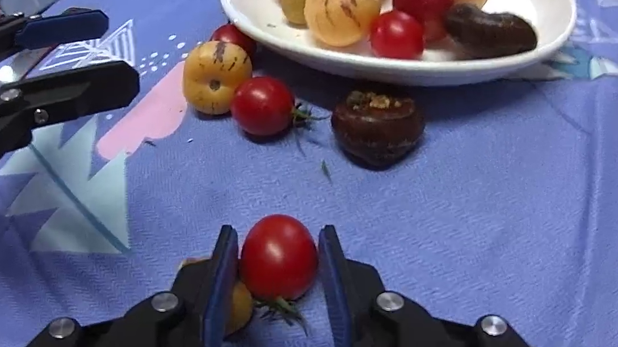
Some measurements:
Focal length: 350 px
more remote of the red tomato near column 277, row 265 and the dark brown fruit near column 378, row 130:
the dark brown fruit
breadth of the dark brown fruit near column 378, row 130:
39 mm
